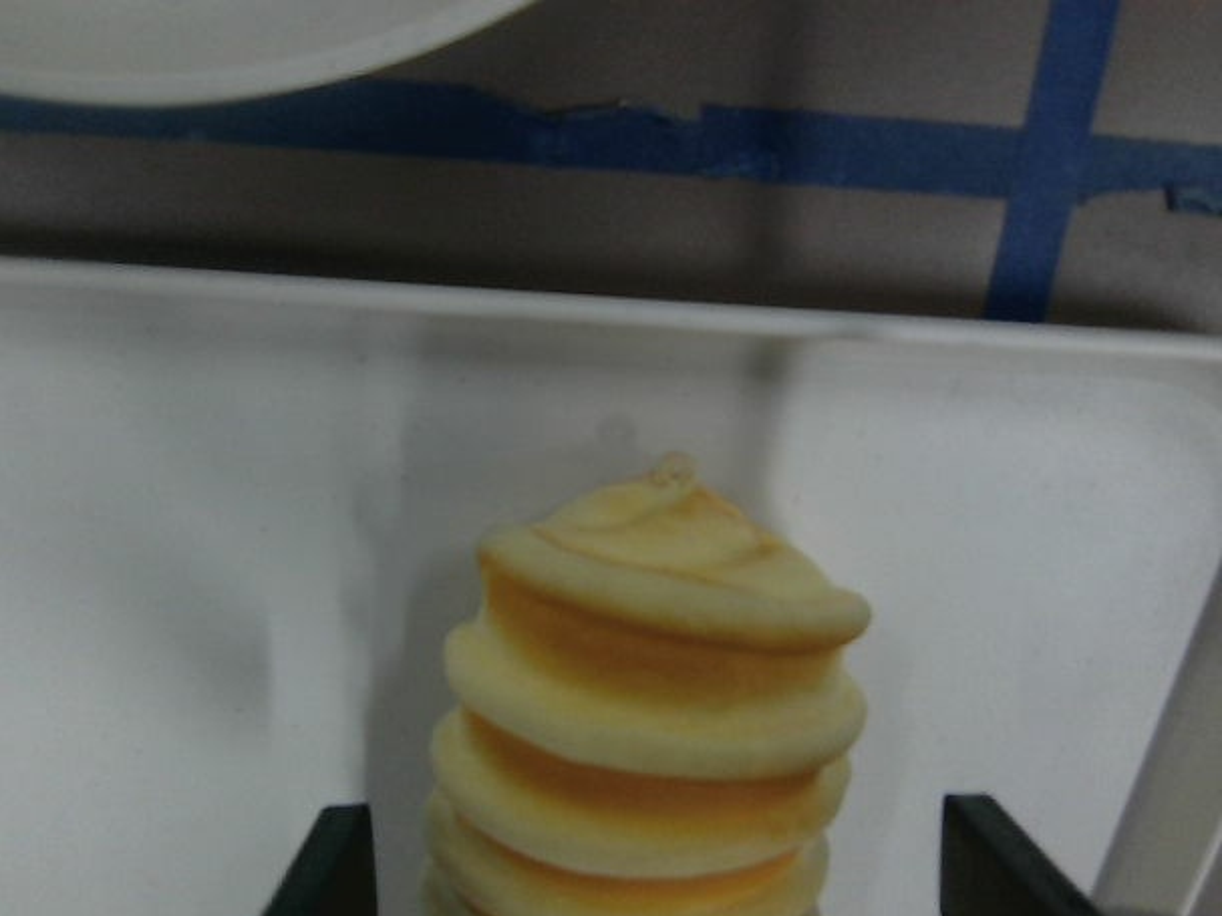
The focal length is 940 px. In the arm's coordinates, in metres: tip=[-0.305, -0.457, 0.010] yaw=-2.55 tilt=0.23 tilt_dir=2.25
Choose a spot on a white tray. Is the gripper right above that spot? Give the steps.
White tray: pixel (218, 488)
Going straight down, the gripper lands at: (650, 820)
Gap right in the picture ≈ -0.069 m
Gap up in the picture ≈ 0.059 m
Picture right, in the arm's axes = (cos(yaw), sin(yaw)) = (cos(-2.55), sin(-2.55)) = (-0.830, -0.558)
Picture up, in the arm's axes = (-sin(yaw), cos(yaw)) = (0.558, -0.830)
Move = gap right × picture right + gap up × picture up = -0.069 × (-0.830, -0.558) + 0.059 × (0.558, -0.830) = (0.090, -0.010) m
Goal = tip + move = (-0.305, -0.457) + (0.090, -0.010) = (-0.215, -0.467) m
Length of the move = √(0.090² + (-0.010)²) = 0.091 m
Lined up (within 0.02 m)? 0.091 ≥ 0.02, so no
